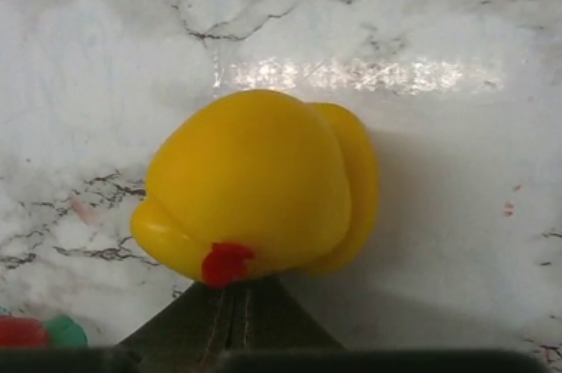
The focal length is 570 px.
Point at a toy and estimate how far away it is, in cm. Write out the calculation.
Pixel: (260, 188)
Endpoints: (239, 93), (265, 274)
Size in pixels = √((265 - 239)² + (274 - 93)²) = 183 px
Real size ≈ 3.4 cm
Distance from the camera = focal length · real size / size in pixels = 570 · 3.4 / 183 = 10.6 cm
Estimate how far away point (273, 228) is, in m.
0.10
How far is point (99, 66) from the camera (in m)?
0.18
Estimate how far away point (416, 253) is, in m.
0.13
